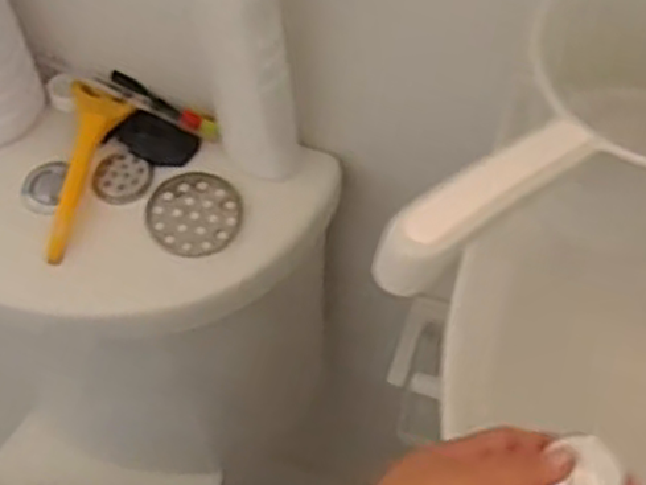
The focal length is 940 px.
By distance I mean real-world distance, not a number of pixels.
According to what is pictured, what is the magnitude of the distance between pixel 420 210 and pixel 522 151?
0.062 meters

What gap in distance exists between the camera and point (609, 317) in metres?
0.562

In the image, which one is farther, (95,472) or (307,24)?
(95,472)

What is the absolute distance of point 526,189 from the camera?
40.4cm

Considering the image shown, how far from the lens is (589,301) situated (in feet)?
1.823

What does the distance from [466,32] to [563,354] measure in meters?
0.260

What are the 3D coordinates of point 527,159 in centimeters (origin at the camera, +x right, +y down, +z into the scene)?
(9.0, -3.7, 41.1)

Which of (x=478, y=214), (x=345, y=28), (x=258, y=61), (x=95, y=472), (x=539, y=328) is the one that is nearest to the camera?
(x=478, y=214)

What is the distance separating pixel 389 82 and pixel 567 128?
288 mm

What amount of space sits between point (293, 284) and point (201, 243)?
1.009 ft

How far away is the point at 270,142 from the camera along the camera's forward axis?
697 mm

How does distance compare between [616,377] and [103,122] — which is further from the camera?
[103,122]

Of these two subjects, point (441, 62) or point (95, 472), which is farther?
point (95, 472)

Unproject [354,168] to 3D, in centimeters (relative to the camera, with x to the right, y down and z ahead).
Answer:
(2.5, -5.9, 73.6)

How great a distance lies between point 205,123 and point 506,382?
1.068 feet

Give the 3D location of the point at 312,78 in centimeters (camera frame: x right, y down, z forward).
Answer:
(-0.8, -12.2, 68.8)

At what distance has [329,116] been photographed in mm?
707

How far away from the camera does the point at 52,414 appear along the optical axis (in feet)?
3.325

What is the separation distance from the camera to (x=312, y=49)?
675mm

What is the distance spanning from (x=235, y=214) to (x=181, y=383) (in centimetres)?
34.2

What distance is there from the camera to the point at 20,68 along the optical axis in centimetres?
72.4

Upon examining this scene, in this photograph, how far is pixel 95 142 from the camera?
0.709 metres

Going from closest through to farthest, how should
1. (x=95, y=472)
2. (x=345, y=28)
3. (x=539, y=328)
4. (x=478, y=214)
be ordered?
1. (x=478, y=214)
2. (x=539, y=328)
3. (x=345, y=28)
4. (x=95, y=472)
